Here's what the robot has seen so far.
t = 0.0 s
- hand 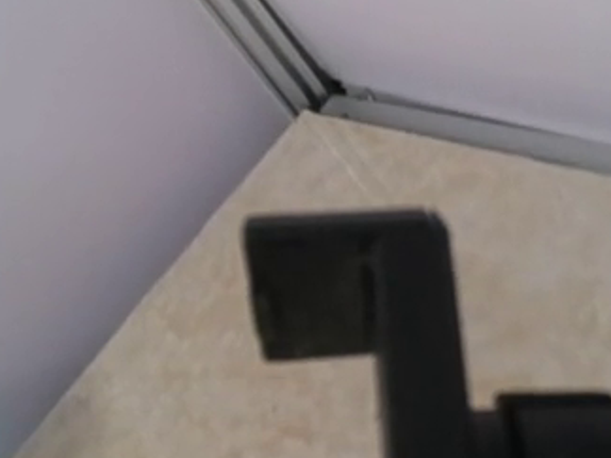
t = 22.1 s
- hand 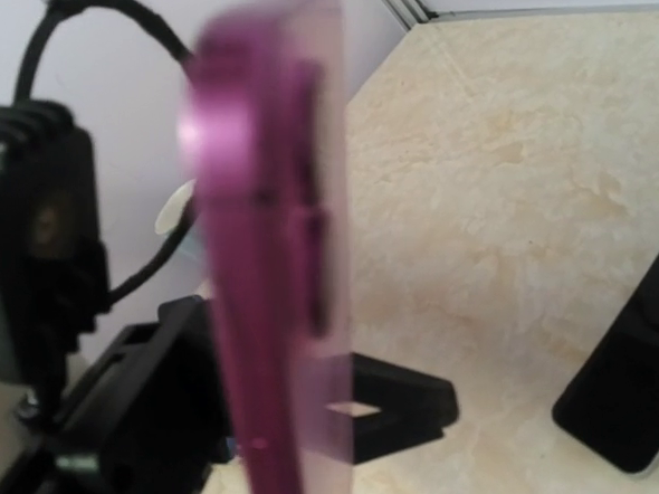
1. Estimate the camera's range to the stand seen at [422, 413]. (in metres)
0.157m.
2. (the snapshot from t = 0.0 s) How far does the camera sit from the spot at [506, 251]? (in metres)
0.547m.
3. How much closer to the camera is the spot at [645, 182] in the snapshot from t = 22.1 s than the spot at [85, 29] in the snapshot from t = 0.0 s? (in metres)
0.338m.
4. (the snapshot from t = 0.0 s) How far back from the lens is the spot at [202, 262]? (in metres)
0.716m.
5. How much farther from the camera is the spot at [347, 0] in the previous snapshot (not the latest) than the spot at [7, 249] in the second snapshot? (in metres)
0.576m.
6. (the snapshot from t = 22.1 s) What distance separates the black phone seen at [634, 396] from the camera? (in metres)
0.286m.
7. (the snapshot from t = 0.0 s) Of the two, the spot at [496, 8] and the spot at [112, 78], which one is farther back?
The spot at [112, 78].
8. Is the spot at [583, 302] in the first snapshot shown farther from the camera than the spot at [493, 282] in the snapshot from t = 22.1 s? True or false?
True.
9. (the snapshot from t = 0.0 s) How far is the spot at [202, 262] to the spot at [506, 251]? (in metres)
0.256m.
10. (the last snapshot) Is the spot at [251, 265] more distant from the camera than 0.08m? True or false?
False.
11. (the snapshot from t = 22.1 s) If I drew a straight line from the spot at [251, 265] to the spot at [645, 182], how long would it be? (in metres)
0.397m.
